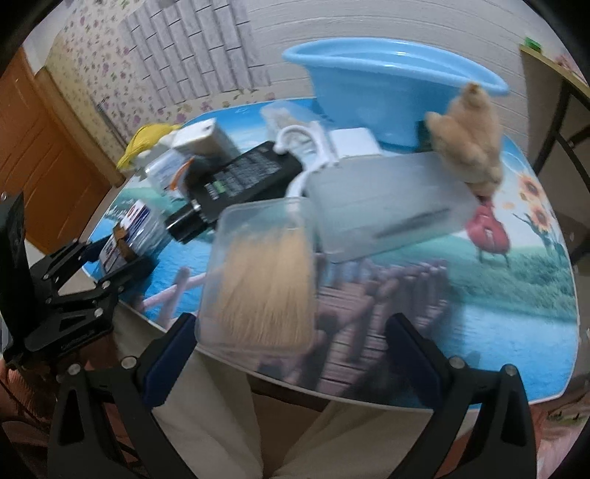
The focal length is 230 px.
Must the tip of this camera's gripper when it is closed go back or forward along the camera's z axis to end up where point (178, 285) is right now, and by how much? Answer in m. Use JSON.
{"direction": "forward", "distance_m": 0.027}

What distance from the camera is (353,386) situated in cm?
10.0

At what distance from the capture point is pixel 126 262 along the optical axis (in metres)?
0.15

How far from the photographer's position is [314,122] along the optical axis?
7.13 inches

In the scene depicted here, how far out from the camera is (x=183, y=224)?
16.2 cm

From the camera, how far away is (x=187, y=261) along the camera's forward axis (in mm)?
167

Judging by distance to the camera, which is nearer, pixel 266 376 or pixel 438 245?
pixel 266 376

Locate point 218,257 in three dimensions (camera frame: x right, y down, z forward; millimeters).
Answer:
(-47, 6, 140)

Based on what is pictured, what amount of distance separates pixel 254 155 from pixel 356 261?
124 mm

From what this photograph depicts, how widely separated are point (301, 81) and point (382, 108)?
673 mm

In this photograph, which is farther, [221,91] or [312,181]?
[221,91]

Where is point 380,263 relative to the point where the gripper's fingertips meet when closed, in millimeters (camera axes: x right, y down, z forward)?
(54, -27, 6)

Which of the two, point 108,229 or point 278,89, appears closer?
point 108,229

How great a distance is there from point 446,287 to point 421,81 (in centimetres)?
14.2

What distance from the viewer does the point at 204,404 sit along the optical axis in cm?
15.7

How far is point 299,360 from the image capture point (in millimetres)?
114

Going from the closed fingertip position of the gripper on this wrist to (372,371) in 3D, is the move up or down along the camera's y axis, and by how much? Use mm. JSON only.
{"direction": "down", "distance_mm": 29}

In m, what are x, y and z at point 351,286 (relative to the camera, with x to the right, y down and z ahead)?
(0.036, 0.023, 0.131)

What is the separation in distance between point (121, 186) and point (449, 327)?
2.13 meters

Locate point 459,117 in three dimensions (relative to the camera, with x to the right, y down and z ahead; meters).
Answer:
(0.090, -0.070, 0.081)

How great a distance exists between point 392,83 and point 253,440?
1.145ft

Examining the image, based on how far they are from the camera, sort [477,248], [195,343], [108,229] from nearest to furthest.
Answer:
[195,343] < [477,248] < [108,229]

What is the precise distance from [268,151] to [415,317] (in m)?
0.17

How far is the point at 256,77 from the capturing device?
2.148 ft

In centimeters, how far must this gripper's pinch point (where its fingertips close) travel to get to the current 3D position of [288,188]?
9.3

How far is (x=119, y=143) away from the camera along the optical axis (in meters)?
0.88

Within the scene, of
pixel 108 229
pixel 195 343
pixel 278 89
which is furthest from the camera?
pixel 278 89
